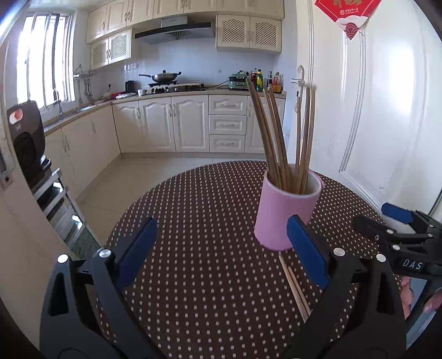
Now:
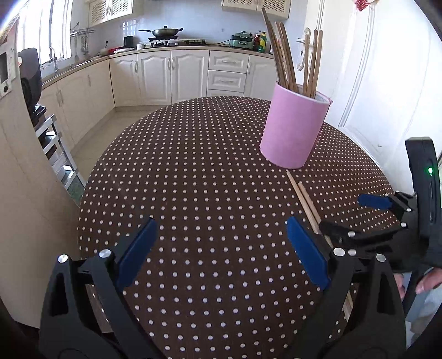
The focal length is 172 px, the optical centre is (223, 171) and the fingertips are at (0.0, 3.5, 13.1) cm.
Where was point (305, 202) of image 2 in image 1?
[294, 286]
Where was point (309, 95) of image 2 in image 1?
[301, 178]
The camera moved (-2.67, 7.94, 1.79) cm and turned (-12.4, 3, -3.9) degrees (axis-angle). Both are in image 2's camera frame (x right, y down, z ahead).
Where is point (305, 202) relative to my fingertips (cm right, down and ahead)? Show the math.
Match in image 1: (294, 286)
Lens distortion: too large to triangulate
Depth by eye ≈ 19.6 cm
Right of the camera ≈ 10.3 cm
Down from the camera ≈ 3.9 cm
Offset = (right, down, depth) - fingertips = (10.3, 3.9, 19.6) - (0.0, 3.5, 13.1) = (10.3, 0.4, 6.5) cm
If I closed now, would that point be between the fingertips? no
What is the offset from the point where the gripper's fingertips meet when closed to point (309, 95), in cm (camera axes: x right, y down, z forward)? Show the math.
Match in image 1: (301, 178)
Lens distortion: too large to triangulate
Depth by eye ≈ 22.0 cm
Right of the camera ≈ 13.1 cm
Down from the camera ≈ -11.7 cm
Offset = (right, down, depth) - fingertips = (13.1, -11.7, 22.0) - (0.0, 3.5, 13.1) = (13.1, -15.2, 8.9) cm
If I closed now, would that point be between the fingertips? no
